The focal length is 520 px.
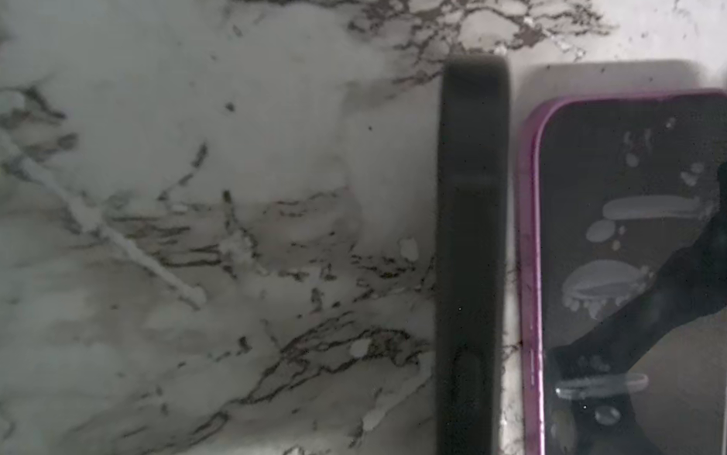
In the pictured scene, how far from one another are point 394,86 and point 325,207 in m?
0.029

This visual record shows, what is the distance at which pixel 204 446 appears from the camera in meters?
0.114

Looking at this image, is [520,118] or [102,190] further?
[520,118]

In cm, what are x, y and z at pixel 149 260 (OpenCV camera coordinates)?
(-3.9, 0.6, 10.6)

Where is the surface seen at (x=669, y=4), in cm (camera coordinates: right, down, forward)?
(8.5, -5.8, 13.2)

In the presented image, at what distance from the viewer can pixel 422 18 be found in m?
0.114

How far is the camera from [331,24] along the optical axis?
0.356 feet

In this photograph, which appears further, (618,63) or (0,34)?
(618,63)

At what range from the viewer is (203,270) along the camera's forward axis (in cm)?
10.9

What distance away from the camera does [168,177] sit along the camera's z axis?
10.5 cm

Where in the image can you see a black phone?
[471,275]

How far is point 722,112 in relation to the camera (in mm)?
129

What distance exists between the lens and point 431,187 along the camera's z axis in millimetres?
120

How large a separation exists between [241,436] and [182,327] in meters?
0.026

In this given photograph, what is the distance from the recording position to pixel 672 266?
5.22 inches

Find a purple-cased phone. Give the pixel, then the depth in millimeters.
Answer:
[636,331], 133 millimeters

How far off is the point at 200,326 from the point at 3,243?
1.35 inches

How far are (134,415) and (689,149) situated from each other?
0.143m
